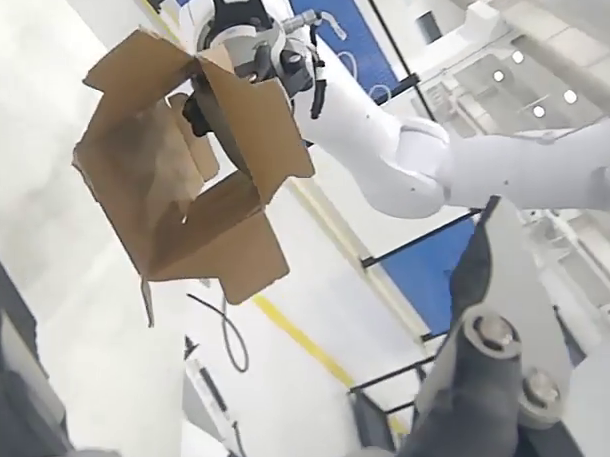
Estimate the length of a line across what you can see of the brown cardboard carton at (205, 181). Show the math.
Physical size ~ 12.5 cm
Endpoints: (134, 33), (257, 290)
Size in pixels = sqrt((257 - 134)**2 + (290 - 33)**2) = 285 px
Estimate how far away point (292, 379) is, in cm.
204.8
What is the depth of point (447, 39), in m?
5.71
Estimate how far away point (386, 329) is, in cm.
381.5
